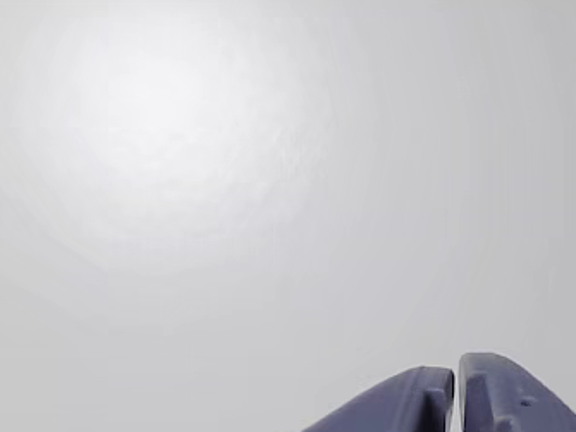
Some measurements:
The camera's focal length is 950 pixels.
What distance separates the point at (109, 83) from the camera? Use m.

0.307m

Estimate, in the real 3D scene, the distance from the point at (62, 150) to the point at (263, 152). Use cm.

6.8cm

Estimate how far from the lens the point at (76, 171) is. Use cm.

30.4cm

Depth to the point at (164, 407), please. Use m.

0.295m

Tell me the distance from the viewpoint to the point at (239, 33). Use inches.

12.0in

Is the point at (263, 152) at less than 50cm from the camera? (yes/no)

Yes

